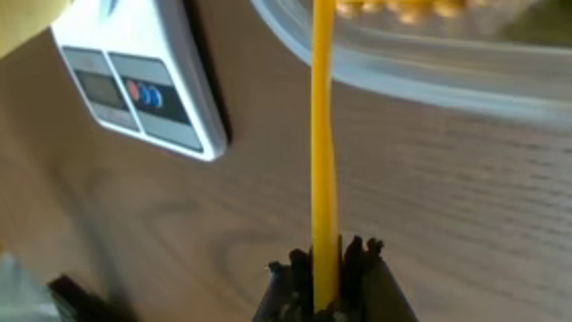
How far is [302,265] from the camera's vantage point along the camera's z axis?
9.1 cm

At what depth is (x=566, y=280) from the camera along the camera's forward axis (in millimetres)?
218

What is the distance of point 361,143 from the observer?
26.9 centimetres

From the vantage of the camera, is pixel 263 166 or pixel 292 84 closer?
pixel 292 84

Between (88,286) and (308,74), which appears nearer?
(308,74)

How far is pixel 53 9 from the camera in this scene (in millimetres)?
322

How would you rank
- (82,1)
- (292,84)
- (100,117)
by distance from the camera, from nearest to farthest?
(292,84)
(82,1)
(100,117)

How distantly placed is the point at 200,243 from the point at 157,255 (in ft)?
0.31

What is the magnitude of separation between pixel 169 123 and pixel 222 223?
0.253 ft

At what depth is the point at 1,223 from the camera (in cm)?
102.2

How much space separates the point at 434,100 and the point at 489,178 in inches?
4.29

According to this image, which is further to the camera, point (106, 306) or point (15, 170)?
point (15, 170)

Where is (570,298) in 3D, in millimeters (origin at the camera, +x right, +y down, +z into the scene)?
(94, 45, 220)

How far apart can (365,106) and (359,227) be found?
0.06m

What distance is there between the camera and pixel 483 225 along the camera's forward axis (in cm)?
23.7

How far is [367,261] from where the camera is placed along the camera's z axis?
9.0cm

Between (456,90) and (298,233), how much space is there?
0.23 m

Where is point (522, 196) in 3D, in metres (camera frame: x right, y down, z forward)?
(0.078, 0.011, 0.217)

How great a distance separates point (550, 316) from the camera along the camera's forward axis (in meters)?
0.23

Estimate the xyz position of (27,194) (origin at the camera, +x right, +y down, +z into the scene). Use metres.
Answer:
(-0.304, 0.038, 0.802)

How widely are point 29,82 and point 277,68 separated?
0.39m

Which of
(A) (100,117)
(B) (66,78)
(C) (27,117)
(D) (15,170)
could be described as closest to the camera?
(A) (100,117)

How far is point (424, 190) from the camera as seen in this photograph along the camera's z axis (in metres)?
0.25
